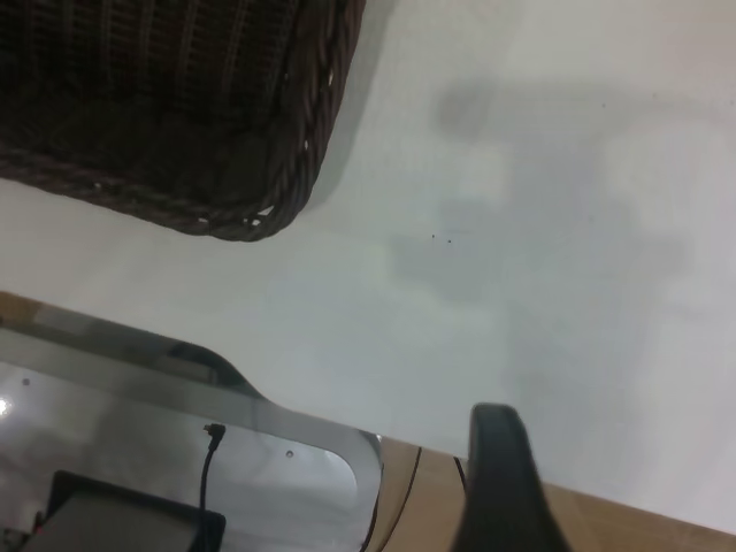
**How much distance separates the camera from the basket seen at (x=173, y=115)? Roughly is fine.**
Approximately 38 cm.

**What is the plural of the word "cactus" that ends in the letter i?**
Cacti

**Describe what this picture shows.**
A dark brown woven basket rests on a white surface with shadows across it, next to a grey area holding a dark boxy object and a black cable with a plug.

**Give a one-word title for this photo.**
Wickerwork

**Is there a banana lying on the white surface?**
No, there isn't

**Along the viewing direction, how far away is the surface at (x=165, y=22)? Roughly is fine.**
Approximately 37 cm.

